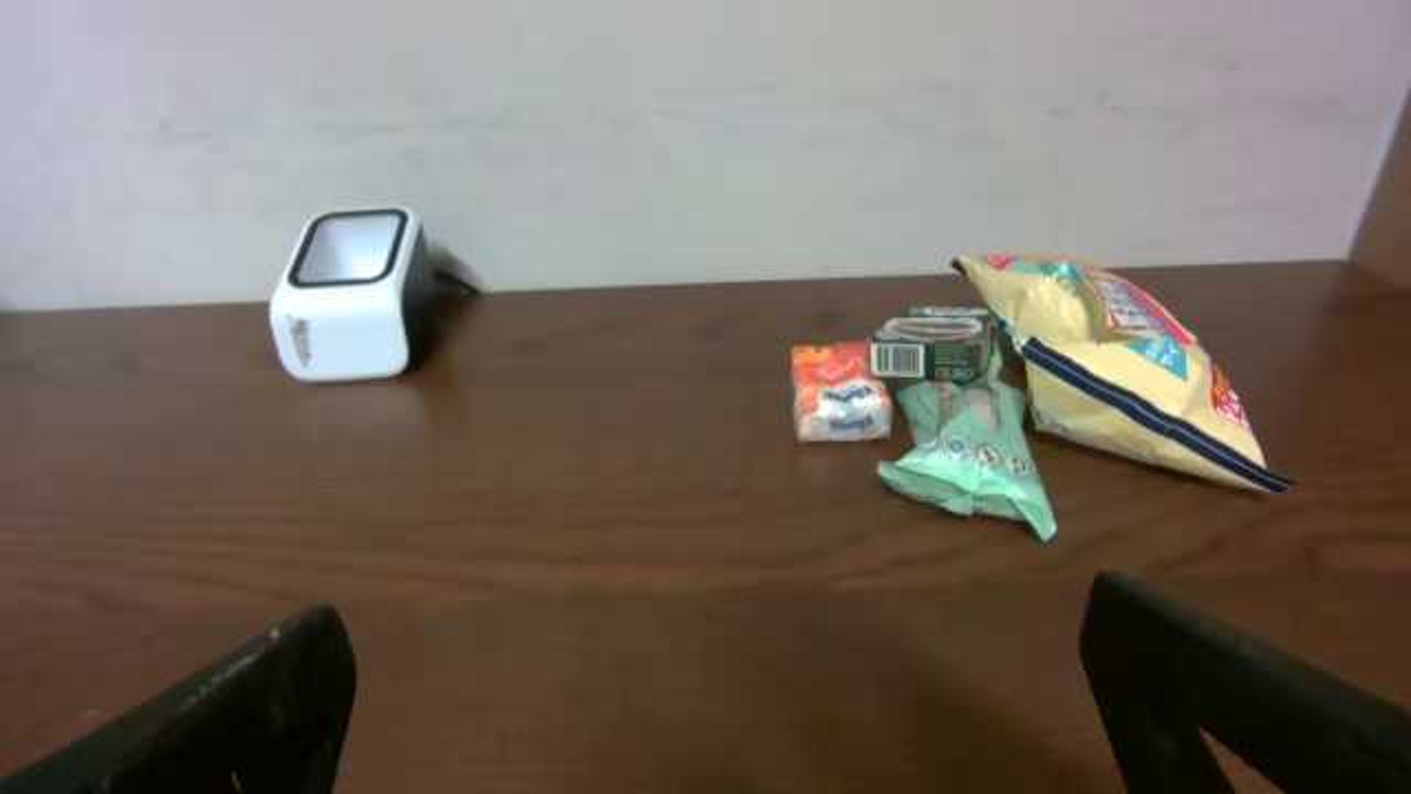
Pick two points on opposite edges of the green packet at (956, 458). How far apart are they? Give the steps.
Real size ~ 7.2 cm
Opposite edges: (882, 478), (1023, 442)
Size in the image = sqrt((1023 - 882)**2 + (478 - 442)**2) = 146 px
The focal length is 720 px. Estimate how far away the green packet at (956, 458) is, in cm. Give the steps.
Distance from the camera = focal length * real size / size in the image = 720 * 7.2 / 146 = 35.5 cm
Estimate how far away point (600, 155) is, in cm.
55.1
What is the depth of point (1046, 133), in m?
0.55
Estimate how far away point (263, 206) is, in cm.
56.8
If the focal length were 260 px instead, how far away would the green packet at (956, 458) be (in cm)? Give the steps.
Distance from the camera = focal length * real size / size in the image = 260 * 7.2 / 146 = 12.8 cm
